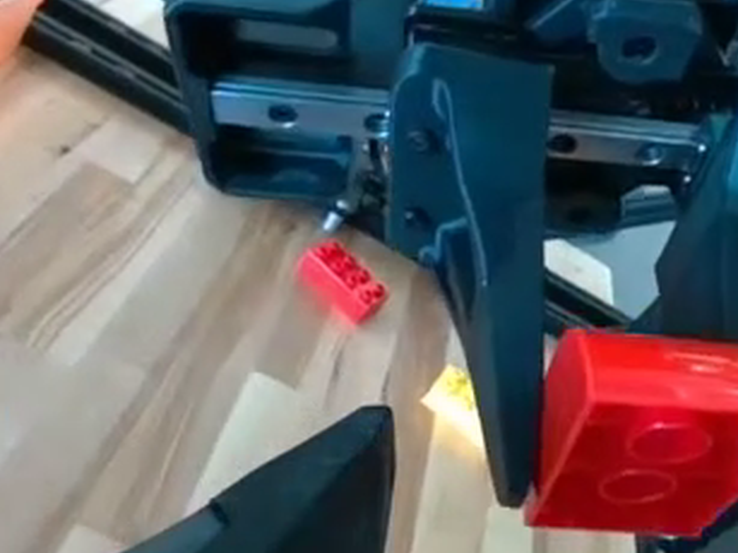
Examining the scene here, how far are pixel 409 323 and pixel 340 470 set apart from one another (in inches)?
21.57

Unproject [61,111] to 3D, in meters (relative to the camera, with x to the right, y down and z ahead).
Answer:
(-0.218, -0.119, 0.620)

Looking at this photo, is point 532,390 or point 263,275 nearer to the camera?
point 532,390

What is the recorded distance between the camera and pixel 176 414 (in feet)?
1.554

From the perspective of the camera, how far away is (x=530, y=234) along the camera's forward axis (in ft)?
0.466

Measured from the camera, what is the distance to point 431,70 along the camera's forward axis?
149 mm

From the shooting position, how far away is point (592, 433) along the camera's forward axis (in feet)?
0.351

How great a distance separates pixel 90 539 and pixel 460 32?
33.9 cm

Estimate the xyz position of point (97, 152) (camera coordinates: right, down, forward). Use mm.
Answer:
(-189, -88, 605)

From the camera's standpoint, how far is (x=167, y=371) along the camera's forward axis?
1.617 feet

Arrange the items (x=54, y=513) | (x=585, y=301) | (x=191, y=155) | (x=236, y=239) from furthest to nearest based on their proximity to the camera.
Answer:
(x=585, y=301), (x=191, y=155), (x=236, y=239), (x=54, y=513)

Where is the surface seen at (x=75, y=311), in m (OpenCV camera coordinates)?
(-0.169, 0.021, 0.497)

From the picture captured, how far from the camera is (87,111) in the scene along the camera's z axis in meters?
0.635

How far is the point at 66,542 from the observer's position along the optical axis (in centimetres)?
39.6

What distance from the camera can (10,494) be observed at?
402 millimetres

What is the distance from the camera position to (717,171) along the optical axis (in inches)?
6.17

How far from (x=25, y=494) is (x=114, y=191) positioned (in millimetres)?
243

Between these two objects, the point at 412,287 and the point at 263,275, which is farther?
the point at 412,287

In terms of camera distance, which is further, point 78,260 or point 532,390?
point 78,260

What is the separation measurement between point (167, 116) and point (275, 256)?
0.152 meters

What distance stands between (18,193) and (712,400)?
51.8 centimetres

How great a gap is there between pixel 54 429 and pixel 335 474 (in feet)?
1.282

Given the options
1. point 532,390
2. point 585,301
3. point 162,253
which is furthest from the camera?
point 585,301
